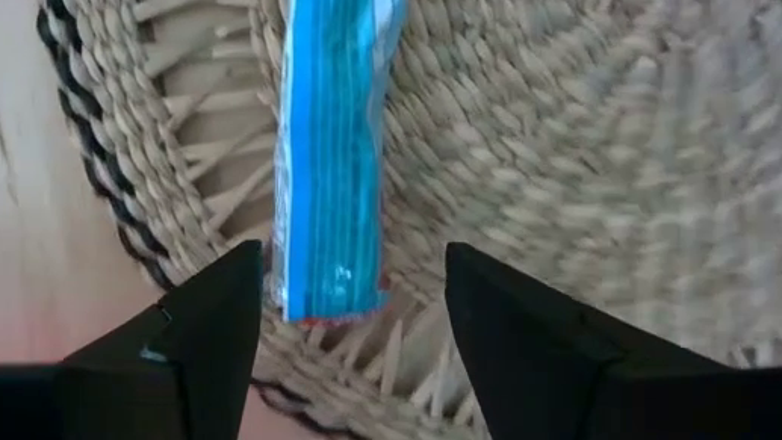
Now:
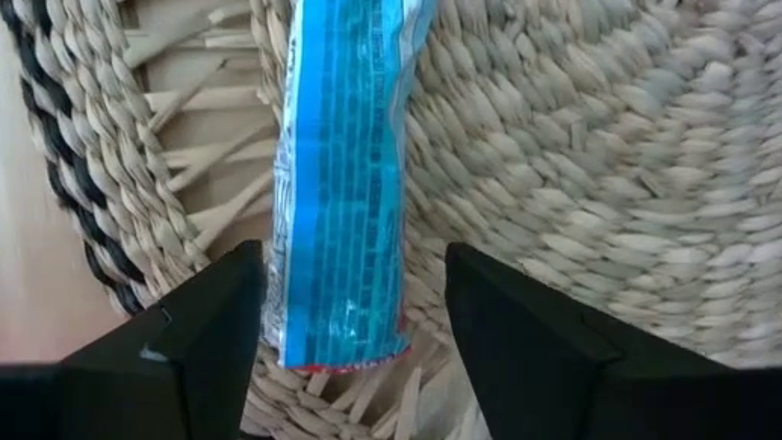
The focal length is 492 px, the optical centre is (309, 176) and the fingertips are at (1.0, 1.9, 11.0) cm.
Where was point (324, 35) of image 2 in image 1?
[310, 53]
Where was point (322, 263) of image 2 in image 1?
[315, 235]
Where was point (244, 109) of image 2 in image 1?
[247, 109]
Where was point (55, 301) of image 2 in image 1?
[94, 278]
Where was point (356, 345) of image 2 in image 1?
[345, 300]
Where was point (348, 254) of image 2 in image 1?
[336, 226]
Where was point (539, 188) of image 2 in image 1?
[497, 168]
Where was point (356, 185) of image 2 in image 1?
[340, 171]
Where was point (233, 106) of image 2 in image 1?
[238, 107]
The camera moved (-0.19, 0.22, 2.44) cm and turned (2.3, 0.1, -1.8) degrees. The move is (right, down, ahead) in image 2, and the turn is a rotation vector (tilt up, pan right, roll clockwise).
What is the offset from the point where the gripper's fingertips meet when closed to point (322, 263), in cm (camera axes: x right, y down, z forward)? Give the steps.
In image 1: (315, 235)
Lens distortion: small
With the camera's turn undone = (315, 235) rotated by (-2.3, -0.1, 1.8) degrees = (312, 255)
Shift in x = 312 - 322 = -10 px
Pixels from centre = 312 - 309 = 3 px
Depth = (focal length · move right - pixels from centre · move ahead) / shift = (492 · (-0.19) - 3 · 2.44) / (-10) = (-93.48 - 7.32) / (-10) = -100.8 / (-10) = 10.1 cm
Right of the camera = (x - centre x) · depth / focal length = (322 - 309) · 10.1 / 492 = 0.3 cm
Down from the camera = (y - centre y) · depth / focal length = (263 - 176) · 10.1 / 492 = 1.8 cm
Offset = (right, down, depth) - fingertips = (0.3, 1.8, 10.1) - (1.0, 1.9, 11.0) = (-0.7, -0.1, -0.9) cm
Is that point where the fingertips would close? yes
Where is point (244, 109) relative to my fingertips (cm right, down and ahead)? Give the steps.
In image 1: (247, 109)
Lens distortion: small
With the camera's turn undone = (247, 109) rotated by (-2.3, -0.1, 1.8) degrees = (248, 127)
Shift in y = 127 - 109 = 18 px
Pixels from centre = 127 - 176 = -49 px
Depth = (focal length · move down - pixels from centre · move ahead) / shift = (492 · 0.22 - (-49) · 2.44) / 18 = (108.24 - (-119.56)) / 18 = 227.8 / 18 = 12.7 cm
Right of the camera = (x - centre x) · depth / focal length = (244 - 309) · 12.7 / 492 = -1.7 cm
Down from the camera = (y - centre y) · depth / focal length = (109 - 176) · 12.7 / 492 = -1.7 cm
Offset = (right, down, depth) - fingertips = (-1.7, -1.7, 12.7) - (1.0, 1.9, 11.0) = (-2.7, -3.6, 1.7) cm
Is that point where the fingertips would close? no
